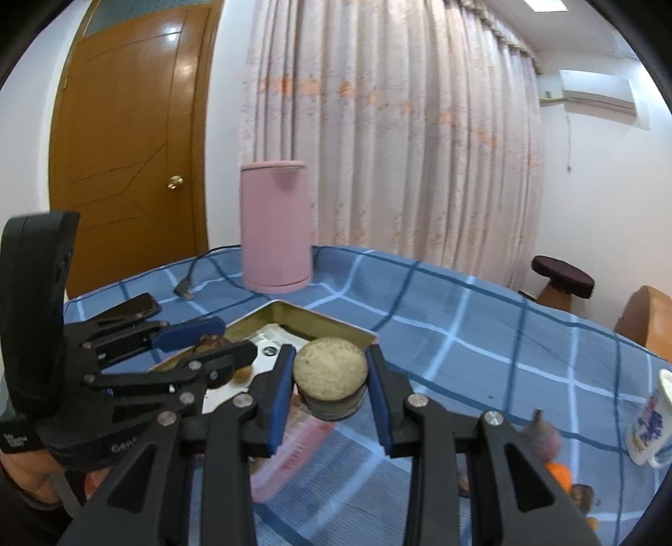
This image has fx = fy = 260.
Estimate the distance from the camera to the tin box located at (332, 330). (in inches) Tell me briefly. 11.8 in.
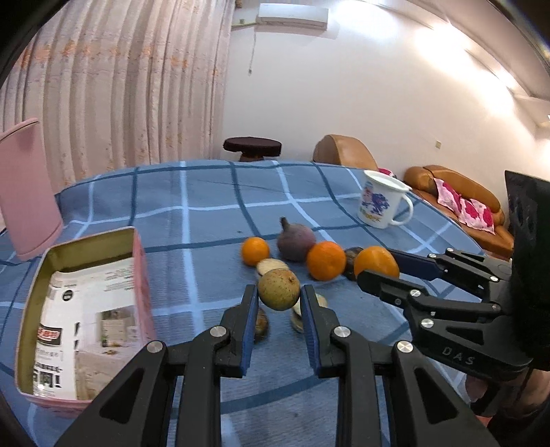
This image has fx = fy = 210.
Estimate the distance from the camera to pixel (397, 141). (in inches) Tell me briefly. 84.7 in.
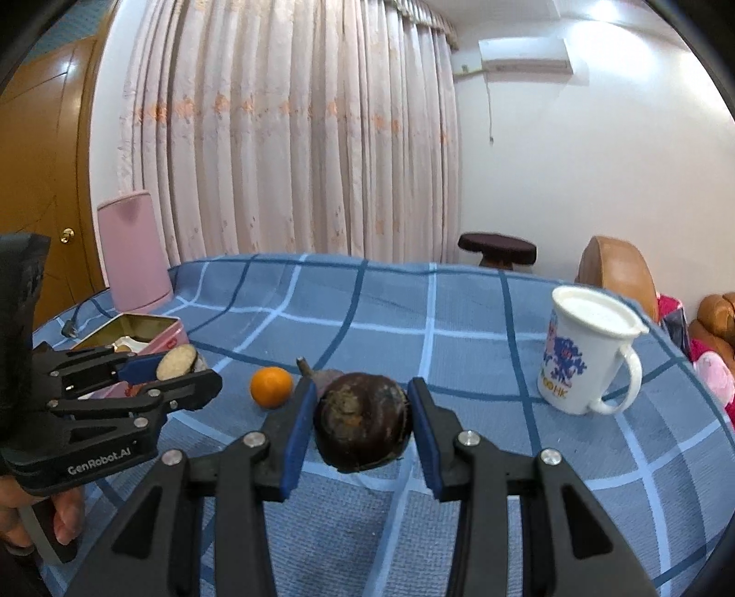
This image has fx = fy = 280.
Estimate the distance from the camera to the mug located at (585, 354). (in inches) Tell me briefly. 6.9 in.
